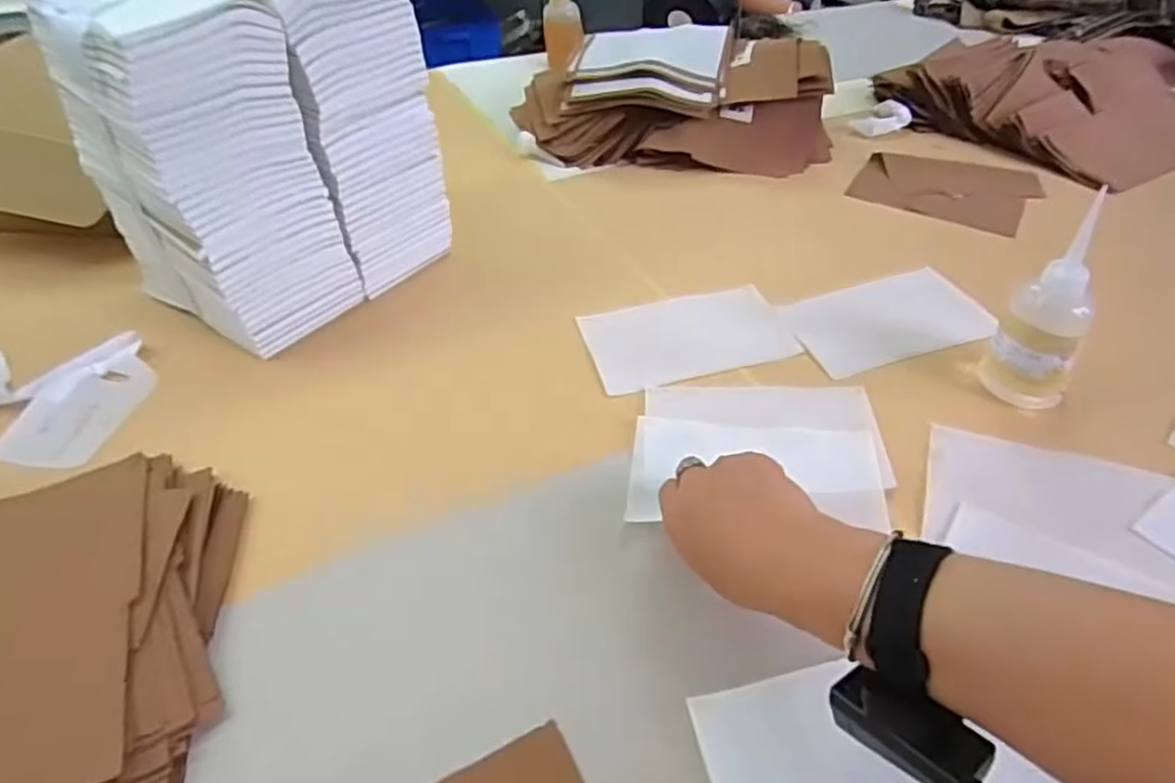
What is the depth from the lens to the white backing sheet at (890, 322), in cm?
66.8
